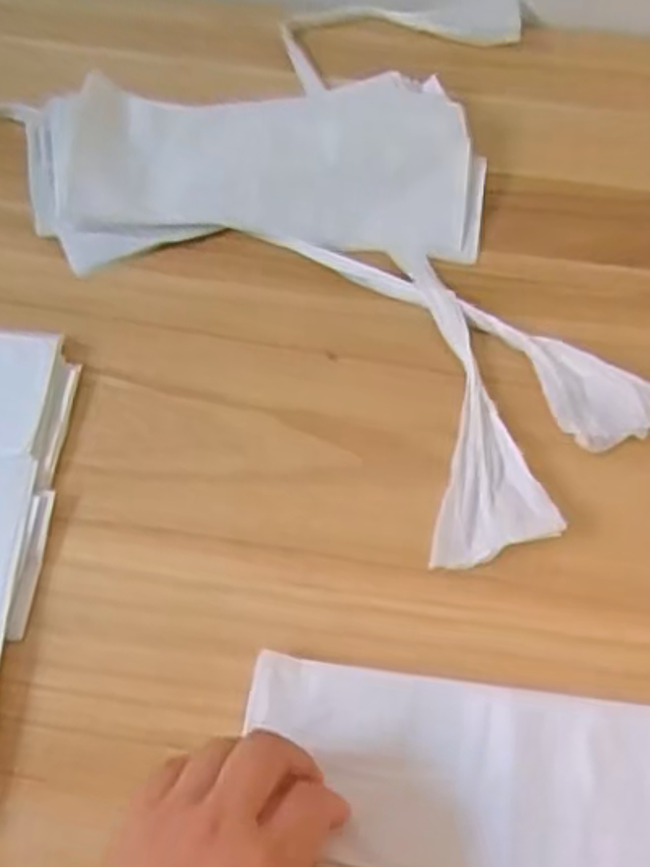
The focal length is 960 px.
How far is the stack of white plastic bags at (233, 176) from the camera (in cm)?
60.0
